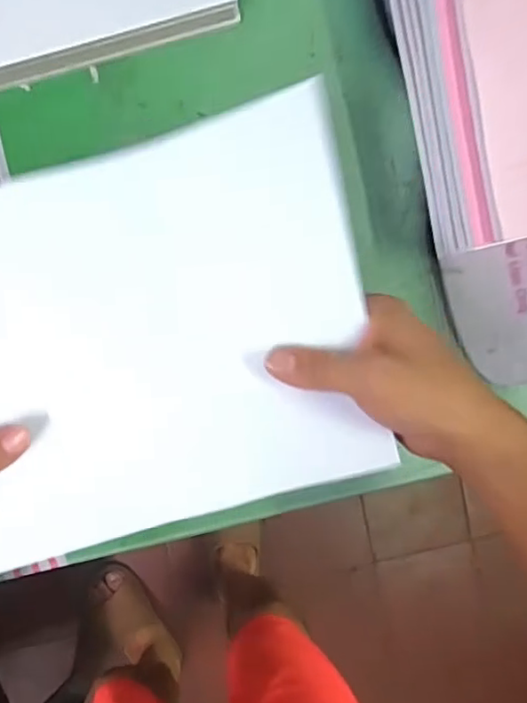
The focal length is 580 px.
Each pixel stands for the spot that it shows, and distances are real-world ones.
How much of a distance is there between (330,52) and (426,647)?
1100mm

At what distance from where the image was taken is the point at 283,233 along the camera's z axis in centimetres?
35.9

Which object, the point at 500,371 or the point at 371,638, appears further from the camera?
the point at 371,638

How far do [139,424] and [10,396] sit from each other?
7.9 centimetres

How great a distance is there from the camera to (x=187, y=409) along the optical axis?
349 mm

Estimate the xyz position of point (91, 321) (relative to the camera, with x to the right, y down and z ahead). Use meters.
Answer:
(-0.101, -0.017, 0.340)

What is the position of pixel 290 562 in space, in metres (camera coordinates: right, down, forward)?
(0.056, 0.448, 1.209)

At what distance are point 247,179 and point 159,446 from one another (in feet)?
0.523

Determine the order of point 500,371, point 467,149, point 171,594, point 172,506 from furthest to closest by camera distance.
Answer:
point 171,594, point 500,371, point 467,149, point 172,506

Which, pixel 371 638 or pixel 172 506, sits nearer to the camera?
pixel 172 506

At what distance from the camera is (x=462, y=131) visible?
1.412 feet

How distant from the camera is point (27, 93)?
0.434 meters

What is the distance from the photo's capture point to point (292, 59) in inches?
18.40

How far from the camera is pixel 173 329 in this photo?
352 millimetres

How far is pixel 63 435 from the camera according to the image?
32.6 centimetres

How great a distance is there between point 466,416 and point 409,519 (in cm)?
94.2

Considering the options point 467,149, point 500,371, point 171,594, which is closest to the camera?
point 467,149

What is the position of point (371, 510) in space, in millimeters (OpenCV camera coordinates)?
(212, 326, 1196)

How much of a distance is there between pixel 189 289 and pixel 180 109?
165 millimetres

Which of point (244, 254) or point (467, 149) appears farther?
point (467, 149)

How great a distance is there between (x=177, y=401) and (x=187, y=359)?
0.025 metres

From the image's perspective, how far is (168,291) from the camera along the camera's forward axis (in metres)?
0.351

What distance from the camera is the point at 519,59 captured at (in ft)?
1.396
